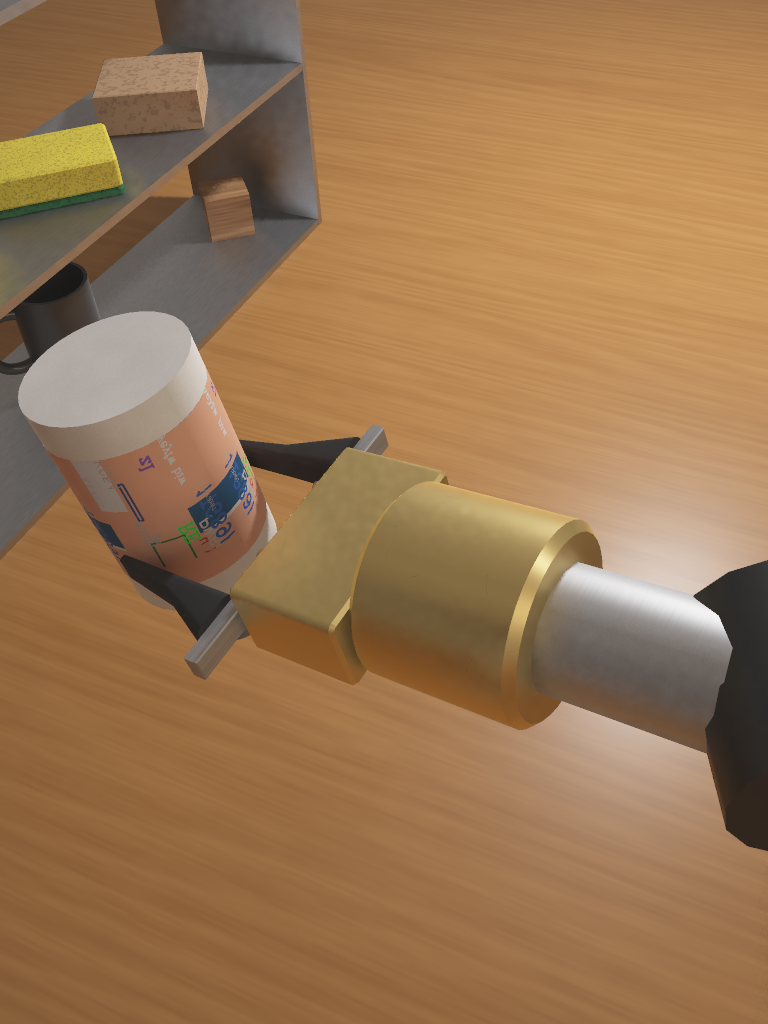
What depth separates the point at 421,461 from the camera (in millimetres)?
780

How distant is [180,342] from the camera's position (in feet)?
1.104

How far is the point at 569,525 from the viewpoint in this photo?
0.293 metres

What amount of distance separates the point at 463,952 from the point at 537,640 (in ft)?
0.988

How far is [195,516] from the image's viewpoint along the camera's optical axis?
0.352 meters

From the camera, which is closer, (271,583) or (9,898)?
(271,583)

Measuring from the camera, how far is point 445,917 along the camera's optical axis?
529 mm

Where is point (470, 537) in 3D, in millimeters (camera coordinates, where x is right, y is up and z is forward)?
(25, -7, 291)

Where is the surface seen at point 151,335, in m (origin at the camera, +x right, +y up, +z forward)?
(-0.081, 0.061, 0.344)

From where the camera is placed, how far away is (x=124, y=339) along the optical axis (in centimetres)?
34.6

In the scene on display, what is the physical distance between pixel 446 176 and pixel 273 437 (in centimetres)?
45.8

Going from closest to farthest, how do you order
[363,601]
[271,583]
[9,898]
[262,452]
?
[363,601] → [271,583] → [262,452] → [9,898]

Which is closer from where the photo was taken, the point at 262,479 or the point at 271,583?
the point at 271,583

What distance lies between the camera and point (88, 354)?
34.5 cm

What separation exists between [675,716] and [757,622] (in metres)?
0.033

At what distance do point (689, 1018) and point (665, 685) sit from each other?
311 millimetres

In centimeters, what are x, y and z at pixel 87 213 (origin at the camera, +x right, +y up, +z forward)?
(-22.2, 22.3, 74.2)

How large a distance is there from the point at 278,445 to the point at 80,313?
49.2 cm

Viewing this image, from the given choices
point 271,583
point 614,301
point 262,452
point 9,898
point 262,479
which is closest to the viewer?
point 271,583

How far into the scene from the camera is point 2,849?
56.8 cm

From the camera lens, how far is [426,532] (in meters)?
0.297

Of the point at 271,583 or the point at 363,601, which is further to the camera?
the point at 271,583

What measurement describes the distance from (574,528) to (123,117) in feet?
2.232
